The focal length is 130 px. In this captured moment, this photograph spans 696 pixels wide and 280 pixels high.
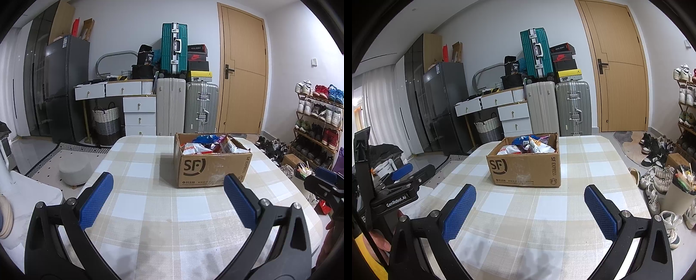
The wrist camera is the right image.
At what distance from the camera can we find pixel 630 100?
1569 mm

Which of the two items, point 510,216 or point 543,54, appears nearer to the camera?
point 510,216

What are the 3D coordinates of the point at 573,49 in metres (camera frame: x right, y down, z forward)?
(0.591, -1.365, 1.352)

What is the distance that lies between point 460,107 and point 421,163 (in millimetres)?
1515

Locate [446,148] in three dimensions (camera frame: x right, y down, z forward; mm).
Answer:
(-1487, -6, 2022)

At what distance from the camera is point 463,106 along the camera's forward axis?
1518 millimetres

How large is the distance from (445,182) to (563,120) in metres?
1.331

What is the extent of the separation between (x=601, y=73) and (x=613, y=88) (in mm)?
294

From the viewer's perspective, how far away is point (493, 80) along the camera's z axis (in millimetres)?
1856

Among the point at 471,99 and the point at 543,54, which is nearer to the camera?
the point at 543,54

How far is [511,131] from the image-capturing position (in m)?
1.621

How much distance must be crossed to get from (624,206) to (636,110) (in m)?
2.212

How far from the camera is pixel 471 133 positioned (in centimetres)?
181.7

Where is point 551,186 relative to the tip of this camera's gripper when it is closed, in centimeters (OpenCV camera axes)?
(5.9, 6.9, 22.8)

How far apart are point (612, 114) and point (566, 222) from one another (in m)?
2.058

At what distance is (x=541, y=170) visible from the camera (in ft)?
1.083

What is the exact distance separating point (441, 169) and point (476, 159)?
57.34 inches

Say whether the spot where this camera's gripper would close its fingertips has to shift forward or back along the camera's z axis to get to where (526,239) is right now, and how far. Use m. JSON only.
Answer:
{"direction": "forward", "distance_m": 0.093}

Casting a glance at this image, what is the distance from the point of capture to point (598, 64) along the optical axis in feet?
4.814

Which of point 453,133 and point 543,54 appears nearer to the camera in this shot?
point 543,54

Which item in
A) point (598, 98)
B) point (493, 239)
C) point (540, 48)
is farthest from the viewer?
point (598, 98)

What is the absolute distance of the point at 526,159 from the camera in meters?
0.325

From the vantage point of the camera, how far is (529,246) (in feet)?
0.680

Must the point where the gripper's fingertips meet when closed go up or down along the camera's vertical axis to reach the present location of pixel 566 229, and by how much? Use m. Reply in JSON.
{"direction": "down", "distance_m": 0.129}

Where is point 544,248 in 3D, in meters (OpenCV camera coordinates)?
(0.028, 0.188, 0.200)

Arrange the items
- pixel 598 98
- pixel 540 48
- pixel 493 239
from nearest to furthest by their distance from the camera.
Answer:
pixel 493 239, pixel 540 48, pixel 598 98

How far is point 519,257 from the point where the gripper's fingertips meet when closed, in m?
0.177
